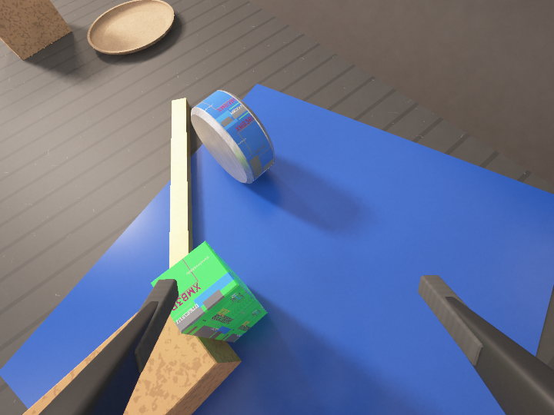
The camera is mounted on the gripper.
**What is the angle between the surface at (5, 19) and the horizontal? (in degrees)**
90 degrees

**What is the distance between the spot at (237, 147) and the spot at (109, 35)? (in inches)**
15 in

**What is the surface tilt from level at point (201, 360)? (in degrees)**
0 degrees

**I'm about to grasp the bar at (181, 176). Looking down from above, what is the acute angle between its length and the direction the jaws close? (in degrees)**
82 degrees

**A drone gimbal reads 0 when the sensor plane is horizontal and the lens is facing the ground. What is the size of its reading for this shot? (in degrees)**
28 degrees

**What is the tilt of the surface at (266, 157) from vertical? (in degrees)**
5 degrees

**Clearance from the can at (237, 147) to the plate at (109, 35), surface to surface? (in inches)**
8 in

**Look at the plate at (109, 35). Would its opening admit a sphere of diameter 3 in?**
Yes

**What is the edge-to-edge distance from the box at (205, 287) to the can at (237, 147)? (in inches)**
3 in

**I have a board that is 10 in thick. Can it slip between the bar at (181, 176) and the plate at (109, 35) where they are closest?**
No

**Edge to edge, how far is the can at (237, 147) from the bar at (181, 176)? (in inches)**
1 in

